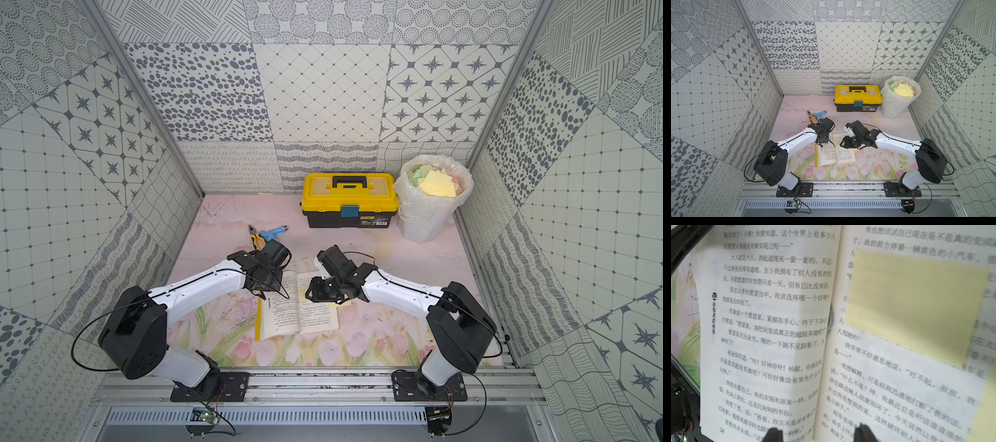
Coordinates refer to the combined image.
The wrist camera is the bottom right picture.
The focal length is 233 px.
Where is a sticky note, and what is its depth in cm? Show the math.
Position in the image: (914, 304)
Endpoints: (851, 283), (976, 319)
Span in the image = sqrt((976 - 851)^2 + (319 - 283)^2) = 130 px
Real span ≈ 7.4 cm
Distance from the camera = focal length * real span / span in the image = 233 * 7.4 / 130 = 13.3 cm
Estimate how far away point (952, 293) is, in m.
0.125
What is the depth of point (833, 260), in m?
0.163
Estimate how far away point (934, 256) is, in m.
0.128
